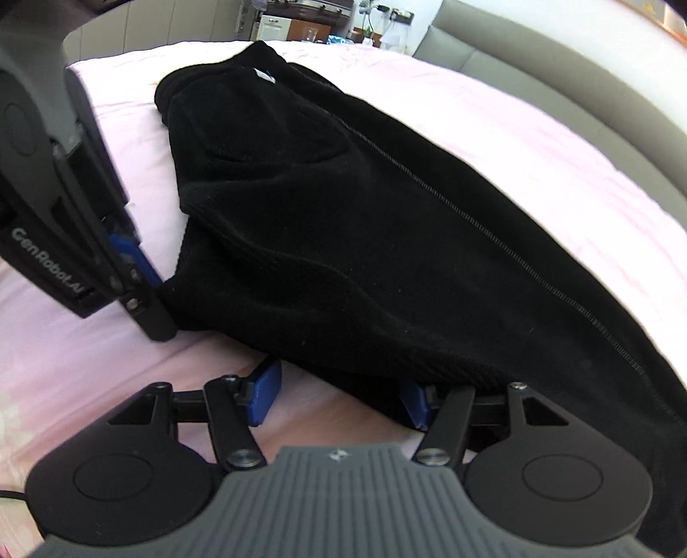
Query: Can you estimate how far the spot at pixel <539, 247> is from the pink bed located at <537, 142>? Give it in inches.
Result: 20.5
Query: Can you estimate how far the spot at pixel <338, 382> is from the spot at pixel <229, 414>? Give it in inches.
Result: 2.6
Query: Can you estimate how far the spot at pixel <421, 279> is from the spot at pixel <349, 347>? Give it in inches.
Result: 3.1
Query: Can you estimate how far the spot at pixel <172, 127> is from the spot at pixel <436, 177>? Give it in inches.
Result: 9.0
